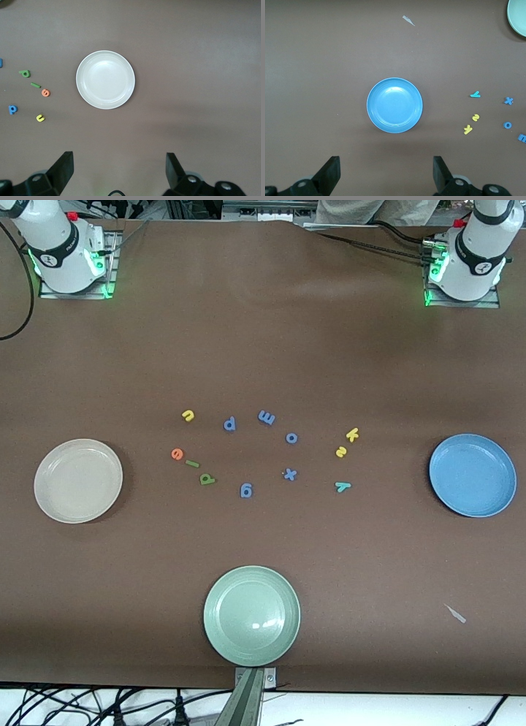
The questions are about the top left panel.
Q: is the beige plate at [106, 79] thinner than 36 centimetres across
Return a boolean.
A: true
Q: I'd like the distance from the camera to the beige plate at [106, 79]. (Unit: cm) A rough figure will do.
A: 55 centimetres
